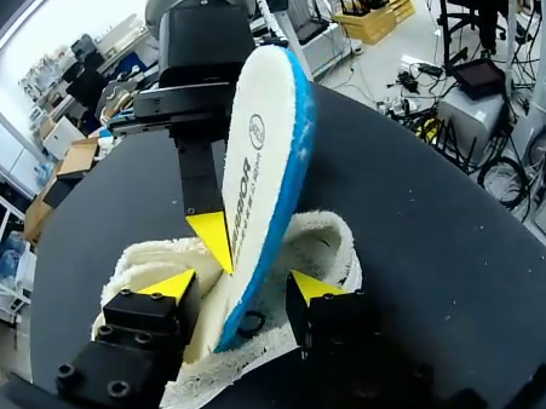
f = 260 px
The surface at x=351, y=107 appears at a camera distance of 27 cm.
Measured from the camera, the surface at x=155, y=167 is 36 cm away.
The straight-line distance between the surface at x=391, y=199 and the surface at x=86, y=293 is 39 cm.
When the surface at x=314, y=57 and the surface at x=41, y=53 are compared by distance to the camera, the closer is the surface at x=314, y=57.
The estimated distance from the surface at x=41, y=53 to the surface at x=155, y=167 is 485 cm.
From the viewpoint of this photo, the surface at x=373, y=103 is 133 cm away.
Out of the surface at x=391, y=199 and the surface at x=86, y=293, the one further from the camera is the surface at x=86, y=293.
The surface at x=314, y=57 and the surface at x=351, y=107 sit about 144 cm from each other.
